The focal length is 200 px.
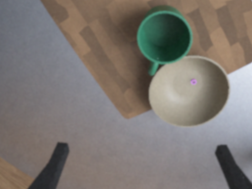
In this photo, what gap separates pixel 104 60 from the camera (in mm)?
395

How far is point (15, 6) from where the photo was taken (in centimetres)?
36.1

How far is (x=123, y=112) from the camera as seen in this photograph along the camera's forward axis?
0.454 meters

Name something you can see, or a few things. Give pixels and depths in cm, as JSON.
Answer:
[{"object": "mug", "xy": [164, 36], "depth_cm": 34.8}, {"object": "bowl", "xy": [186, 95], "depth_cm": 40.3}]

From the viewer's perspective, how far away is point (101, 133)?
1.647 ft

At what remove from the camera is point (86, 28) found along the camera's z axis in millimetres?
366

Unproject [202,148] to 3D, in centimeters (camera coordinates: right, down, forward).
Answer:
(19.3, 14.0, 48.0)

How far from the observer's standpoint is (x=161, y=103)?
396mm

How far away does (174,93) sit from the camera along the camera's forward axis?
0.403m

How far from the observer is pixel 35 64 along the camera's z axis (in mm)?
427
